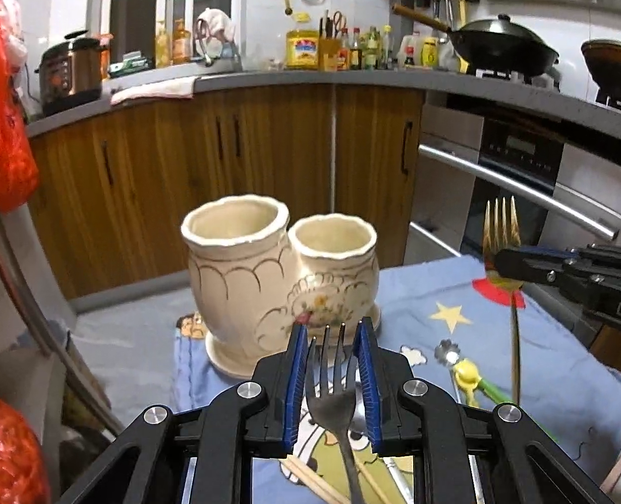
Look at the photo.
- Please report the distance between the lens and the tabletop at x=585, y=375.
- 0.229 meters
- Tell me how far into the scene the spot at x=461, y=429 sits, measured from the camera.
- 0.058 meters
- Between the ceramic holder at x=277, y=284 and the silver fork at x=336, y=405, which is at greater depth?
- The ceramic holder
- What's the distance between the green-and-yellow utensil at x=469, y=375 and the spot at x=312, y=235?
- 0.209 meters
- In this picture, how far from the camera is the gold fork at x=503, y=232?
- 0.164 meters
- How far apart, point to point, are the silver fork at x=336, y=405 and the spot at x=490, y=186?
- 0.615 meters
